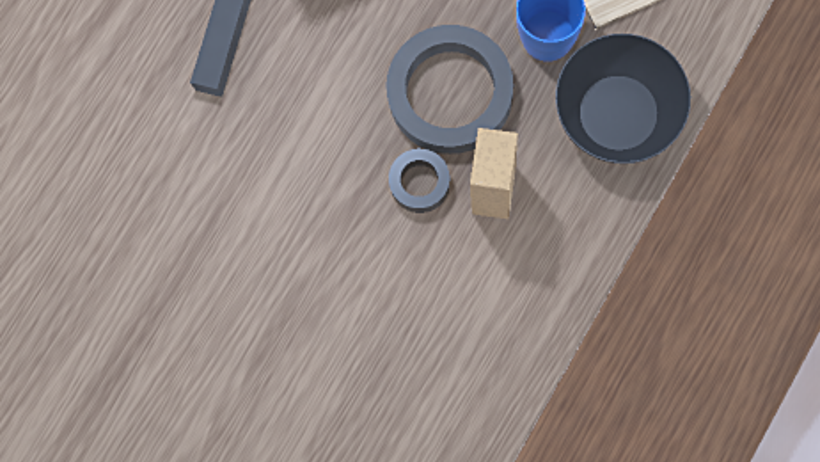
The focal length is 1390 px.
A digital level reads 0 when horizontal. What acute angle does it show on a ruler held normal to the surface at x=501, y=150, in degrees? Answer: 90
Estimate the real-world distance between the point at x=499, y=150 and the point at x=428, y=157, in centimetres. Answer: 10.5
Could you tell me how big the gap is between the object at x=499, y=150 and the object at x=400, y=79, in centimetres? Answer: 1.2
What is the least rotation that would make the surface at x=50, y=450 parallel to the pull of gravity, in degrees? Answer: 90
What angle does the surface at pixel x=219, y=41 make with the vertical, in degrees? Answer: 89
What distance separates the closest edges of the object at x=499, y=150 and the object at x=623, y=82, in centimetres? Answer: 4.4
